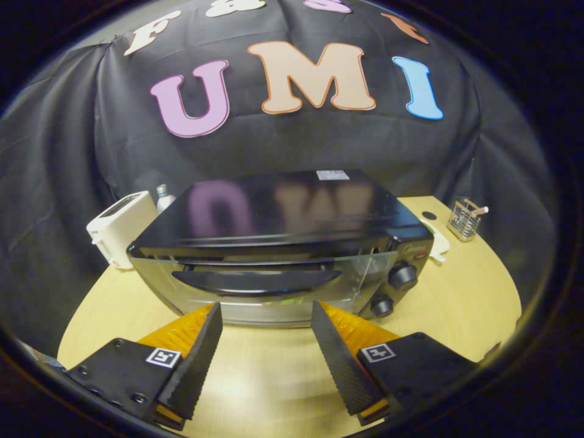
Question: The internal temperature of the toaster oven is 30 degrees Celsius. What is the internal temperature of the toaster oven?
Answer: The internal temperature of the toaster oven is 30 degrees Celsius.

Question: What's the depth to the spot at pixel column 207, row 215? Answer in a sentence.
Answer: The distance between the camera and the spot at pixel column 207, row 215 comes out to 214 mm.

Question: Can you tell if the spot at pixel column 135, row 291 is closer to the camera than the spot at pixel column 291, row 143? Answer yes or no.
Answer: yes

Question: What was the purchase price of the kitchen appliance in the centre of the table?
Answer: The purchase price cannot be determined from the photo.

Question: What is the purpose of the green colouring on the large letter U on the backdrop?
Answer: The large letter U is not green; it is a pinkish purple.

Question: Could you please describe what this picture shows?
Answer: The picture is a wide-angle view of a black toaster oven on a light wooden table, with a white appliance to its left, a small metal wire holder to its right, two gripper fingers in the foreground, and colourful letters on a dark cloth backdrop.

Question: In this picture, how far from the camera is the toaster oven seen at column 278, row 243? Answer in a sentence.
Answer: The picture puts the toaster oven seen at column 278, row 243 at a depth of 165 mm.

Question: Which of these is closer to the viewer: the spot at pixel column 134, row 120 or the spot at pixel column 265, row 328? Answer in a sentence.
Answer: Between the spot at pixel column 265, row 328 and the spot at pixel column 134, row 120, the nearer to the camera turns out to be the spot at pixel column 265, row 328.

